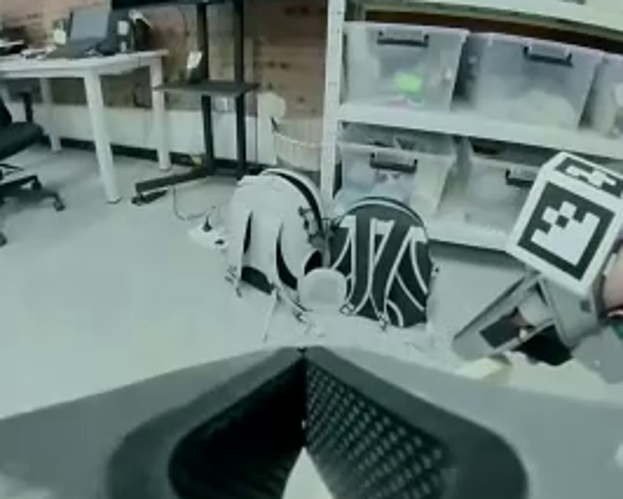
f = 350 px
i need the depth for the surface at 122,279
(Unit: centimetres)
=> About 126.3 centimetres.
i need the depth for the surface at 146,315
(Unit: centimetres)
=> About 114.1 centimetres.
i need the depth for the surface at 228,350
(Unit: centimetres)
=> About 105.9 centimetres.
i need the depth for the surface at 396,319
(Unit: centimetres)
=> About 112.9 centimetres.
